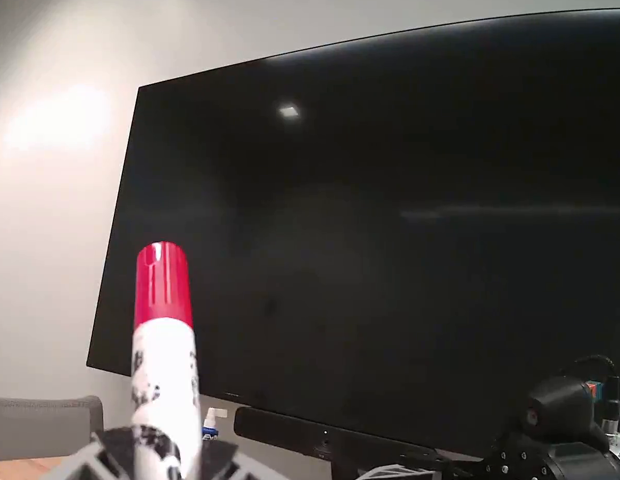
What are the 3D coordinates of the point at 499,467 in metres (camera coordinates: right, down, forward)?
(0.127, 0.144, 0.329)

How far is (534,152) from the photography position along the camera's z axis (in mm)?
1125

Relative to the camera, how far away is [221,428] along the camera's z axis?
132.1cm

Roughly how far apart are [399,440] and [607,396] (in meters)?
0.77

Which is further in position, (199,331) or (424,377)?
(199,331)

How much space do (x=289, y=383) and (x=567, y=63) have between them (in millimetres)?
918

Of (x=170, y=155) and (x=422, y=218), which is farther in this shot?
(x=170, y=155)

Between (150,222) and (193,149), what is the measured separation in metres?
0.25

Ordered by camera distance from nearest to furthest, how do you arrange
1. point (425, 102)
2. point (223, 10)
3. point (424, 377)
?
point (424, 377) → point (425, 102) → point (223, 10)

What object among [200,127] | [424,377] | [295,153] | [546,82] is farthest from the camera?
[200,127]

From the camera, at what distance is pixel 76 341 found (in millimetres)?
1651

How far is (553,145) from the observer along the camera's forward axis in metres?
1.11

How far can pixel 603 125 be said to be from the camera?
1.09 m

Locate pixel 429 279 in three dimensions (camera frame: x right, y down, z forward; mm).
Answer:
(255, 80, 1129)

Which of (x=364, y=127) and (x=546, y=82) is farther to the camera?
(x=364, y=127)

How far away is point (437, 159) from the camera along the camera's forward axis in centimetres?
119.9

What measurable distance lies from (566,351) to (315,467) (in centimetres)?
62.2

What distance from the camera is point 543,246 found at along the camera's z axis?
1067 millimetres

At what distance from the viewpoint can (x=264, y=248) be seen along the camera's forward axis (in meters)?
1.30

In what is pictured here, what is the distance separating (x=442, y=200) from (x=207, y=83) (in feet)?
2.58

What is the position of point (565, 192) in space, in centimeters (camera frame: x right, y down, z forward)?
(50.7, -9.7, 107.9)

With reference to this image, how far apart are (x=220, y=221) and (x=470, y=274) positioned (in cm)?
63.1

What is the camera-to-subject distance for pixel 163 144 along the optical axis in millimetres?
1537
